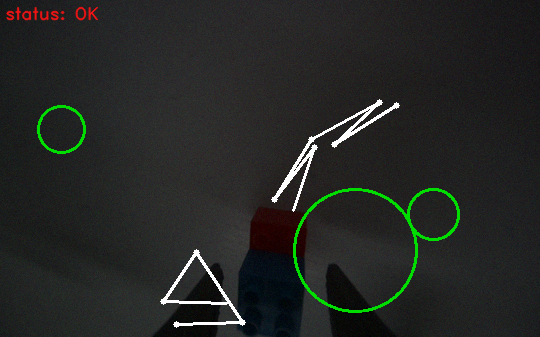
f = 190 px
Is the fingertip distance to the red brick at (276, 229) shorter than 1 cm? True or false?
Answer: False
